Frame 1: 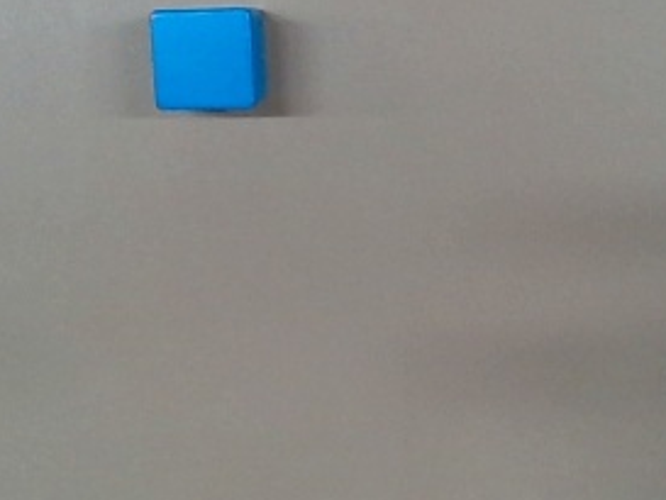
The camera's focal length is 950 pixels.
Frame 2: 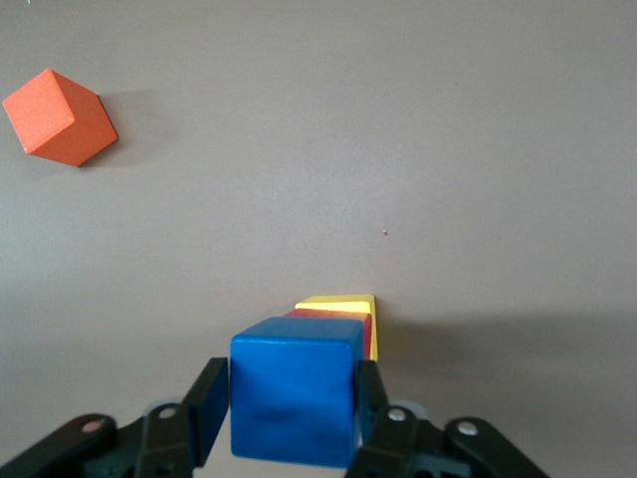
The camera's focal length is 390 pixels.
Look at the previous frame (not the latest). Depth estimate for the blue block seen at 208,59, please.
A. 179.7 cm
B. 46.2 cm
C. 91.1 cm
B
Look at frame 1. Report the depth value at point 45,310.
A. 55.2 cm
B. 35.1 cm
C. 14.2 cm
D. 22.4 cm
A
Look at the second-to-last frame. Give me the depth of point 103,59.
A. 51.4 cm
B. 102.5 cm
A
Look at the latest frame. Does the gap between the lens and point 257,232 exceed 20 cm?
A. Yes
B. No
A
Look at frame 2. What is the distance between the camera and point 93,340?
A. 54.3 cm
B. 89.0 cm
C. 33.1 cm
C
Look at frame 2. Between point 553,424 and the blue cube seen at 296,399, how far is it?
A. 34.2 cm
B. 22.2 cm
B
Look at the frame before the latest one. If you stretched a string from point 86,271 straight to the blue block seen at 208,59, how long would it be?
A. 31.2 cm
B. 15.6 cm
B
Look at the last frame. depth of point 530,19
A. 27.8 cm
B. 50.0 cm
A
